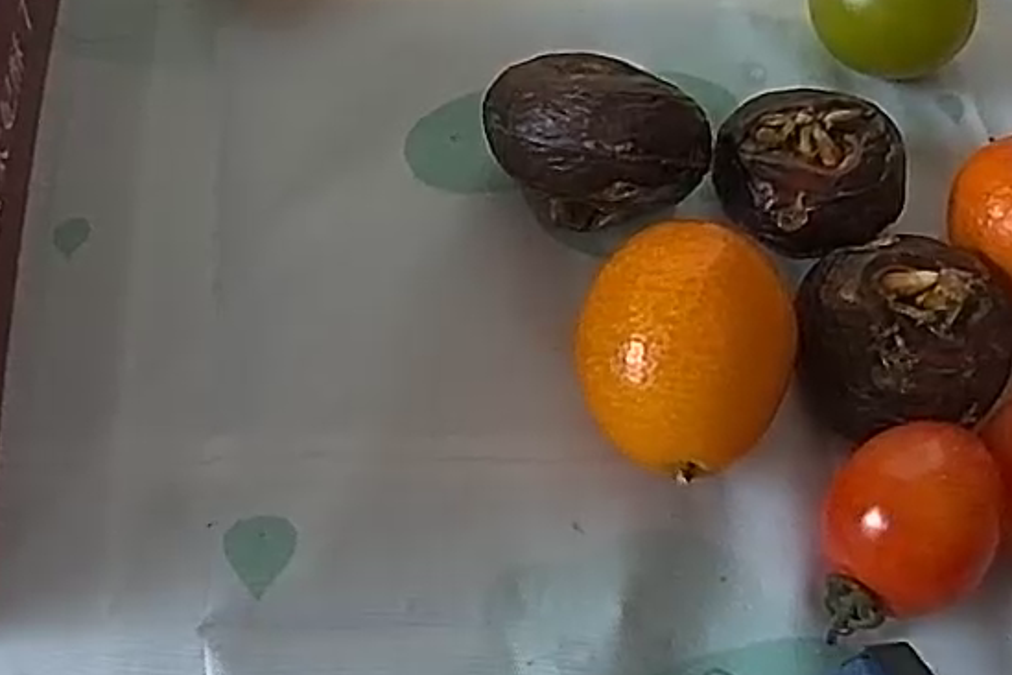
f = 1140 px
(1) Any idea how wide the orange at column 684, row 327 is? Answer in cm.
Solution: About 3.4 centimetres
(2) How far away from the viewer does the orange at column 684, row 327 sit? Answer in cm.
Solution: About 16.5 centimetres
